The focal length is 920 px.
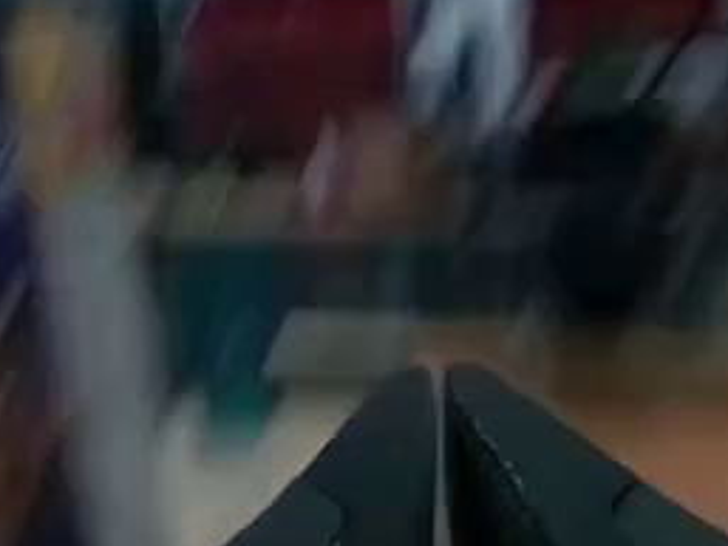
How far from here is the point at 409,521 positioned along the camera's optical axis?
0.224 feet

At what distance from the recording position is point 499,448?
3.30 inches

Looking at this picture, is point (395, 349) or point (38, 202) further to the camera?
point (395, 349)

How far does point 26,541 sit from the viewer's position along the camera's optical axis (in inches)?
15.85

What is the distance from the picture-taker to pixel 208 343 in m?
0.767

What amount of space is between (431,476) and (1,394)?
34.7 cm

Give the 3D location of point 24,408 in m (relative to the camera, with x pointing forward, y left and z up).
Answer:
(0.372, 0.137, -0.055)

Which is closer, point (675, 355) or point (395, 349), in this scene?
point (675, 355)

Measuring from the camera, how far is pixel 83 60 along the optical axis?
297 mm

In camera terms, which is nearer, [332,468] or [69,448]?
[332,468]

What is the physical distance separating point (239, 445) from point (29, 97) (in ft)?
1.470

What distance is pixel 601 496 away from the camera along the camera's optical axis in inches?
2.84

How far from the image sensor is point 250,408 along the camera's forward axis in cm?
77.6

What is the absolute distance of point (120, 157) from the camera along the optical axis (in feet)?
1.016

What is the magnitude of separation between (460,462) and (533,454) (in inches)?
0.66

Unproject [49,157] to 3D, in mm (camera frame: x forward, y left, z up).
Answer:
(306, 105, 39)

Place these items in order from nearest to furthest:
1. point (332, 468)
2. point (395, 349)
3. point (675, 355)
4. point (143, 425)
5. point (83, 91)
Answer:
point (332, 468), point (83, 91), point (143, 425), point (675, 355), point (395, 349)

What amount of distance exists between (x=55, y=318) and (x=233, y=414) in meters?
0.446

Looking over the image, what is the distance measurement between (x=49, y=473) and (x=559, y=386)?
48.9 cm

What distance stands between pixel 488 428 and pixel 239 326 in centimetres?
69.0

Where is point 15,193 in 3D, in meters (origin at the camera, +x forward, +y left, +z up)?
(0.330, 0.126, 0.029)

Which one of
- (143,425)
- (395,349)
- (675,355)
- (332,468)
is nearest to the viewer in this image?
(332,468)

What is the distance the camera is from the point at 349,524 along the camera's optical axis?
0.067 metres
